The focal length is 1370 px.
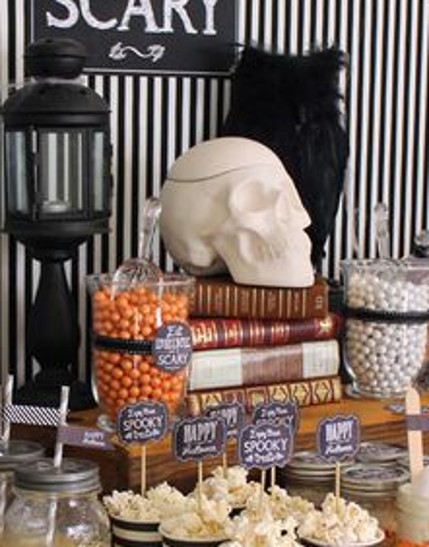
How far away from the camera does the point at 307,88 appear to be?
2.31 metres

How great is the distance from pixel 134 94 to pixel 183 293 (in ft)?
1.67

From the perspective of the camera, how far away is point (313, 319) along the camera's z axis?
6.89 feet

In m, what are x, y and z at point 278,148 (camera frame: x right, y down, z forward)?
(0.11, -0.21, 2.29)

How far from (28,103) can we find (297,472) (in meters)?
0.65

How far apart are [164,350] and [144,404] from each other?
0.46ft

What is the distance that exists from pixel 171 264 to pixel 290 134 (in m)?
0.30

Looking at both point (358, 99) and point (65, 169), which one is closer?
point (65, 169)

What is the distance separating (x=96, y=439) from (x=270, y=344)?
48 centimetres

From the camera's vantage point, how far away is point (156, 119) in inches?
92.3

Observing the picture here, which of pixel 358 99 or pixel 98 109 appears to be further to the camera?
pixel 358 99

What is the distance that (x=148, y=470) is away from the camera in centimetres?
182

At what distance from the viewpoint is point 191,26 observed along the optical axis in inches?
92.6

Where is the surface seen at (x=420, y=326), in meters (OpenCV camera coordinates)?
(0.32, 0.08, 2.17)

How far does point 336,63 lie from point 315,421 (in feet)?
2.13

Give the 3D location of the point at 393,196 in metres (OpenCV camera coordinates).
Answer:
(0.35, -0.15, 2.72)

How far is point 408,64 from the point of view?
271 cm

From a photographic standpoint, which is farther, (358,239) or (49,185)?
(358,239)

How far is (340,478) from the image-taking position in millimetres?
1770

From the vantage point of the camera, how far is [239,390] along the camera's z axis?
6.57ft

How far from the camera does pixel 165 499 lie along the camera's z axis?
1.70 m
